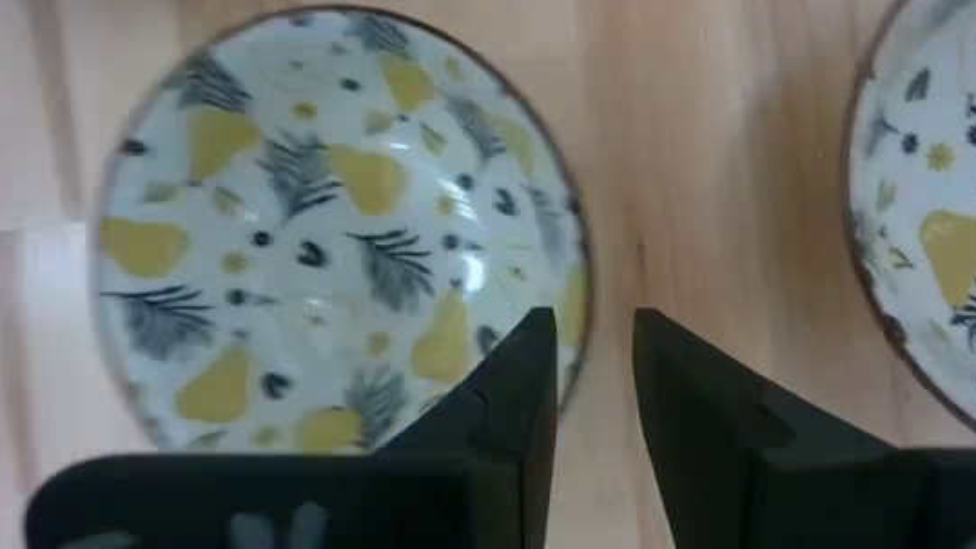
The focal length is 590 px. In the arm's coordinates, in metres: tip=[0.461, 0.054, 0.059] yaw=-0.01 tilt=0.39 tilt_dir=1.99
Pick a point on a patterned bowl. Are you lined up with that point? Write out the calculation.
Patterned bowl: at (340, 225)
Where the gripper would land: (611, 285)
Error right in the image: about -0.080 m
Error up in the image: about 0.018 m
Image right, in the arm's axes = (cos(yaw), sin(yaw)) = (cos(-0.01), sin(-0.01)) = (1.000, -0.010)
Image up, in the arm's axes = (-sin(yaw), cos(yaw)) = (0.010, 1.000)
Move = error right * image right + error up * image up = -0.080 * (1.000, -0.010) + 0.018 * (0.010, 1.000) = (-0.080, 0.019) m
Target = tip + move = (0.461, 0.054) + (-0.080, 0.019) = (0.381, 0.073) m
Distance to move = sqrt((-0.080)^2 + 0.019^2) = 0.082 m
Lined up (within 0.02 m)? 0.082 >= 0.02, so no
